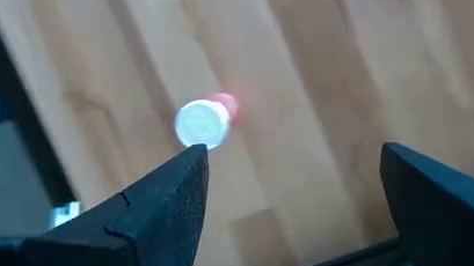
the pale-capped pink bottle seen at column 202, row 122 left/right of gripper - Left
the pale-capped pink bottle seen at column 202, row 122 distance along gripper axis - 3.2 in
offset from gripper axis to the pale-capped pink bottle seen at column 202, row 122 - Left 1.7 in; down 1.0 in
